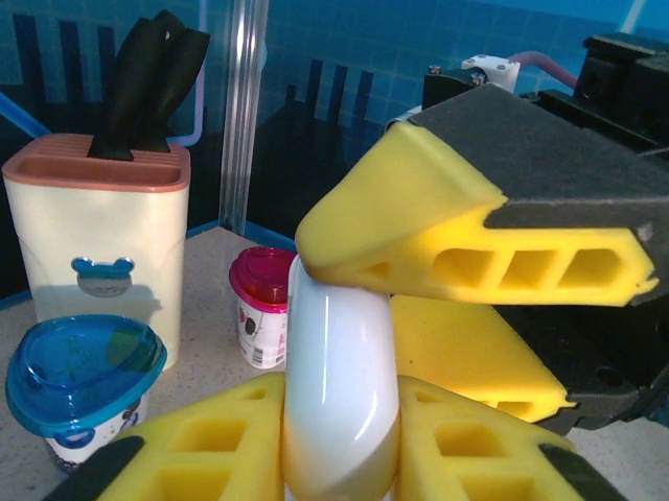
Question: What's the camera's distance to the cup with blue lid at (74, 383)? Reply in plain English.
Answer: It's about 0.250 m away.

